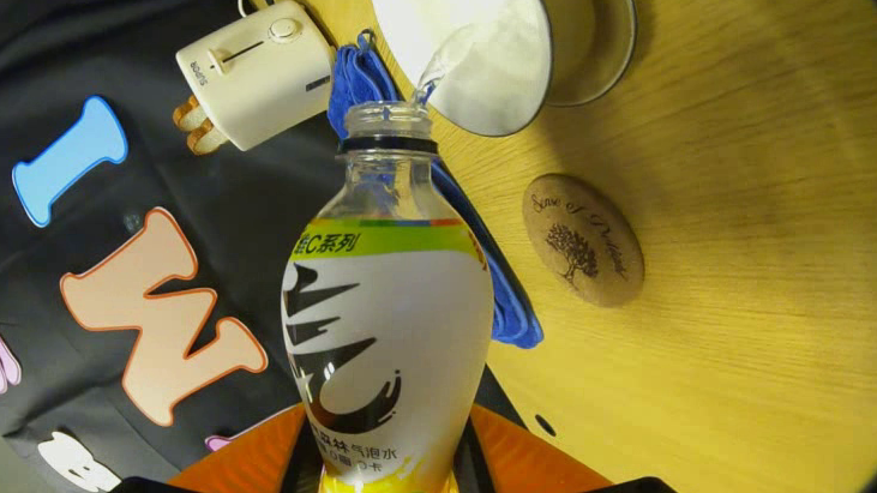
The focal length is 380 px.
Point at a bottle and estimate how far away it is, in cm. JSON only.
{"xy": [388, 340], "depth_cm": 8.0}
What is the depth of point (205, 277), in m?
0.603
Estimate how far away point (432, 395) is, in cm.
8.6
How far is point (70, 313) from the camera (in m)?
0.565
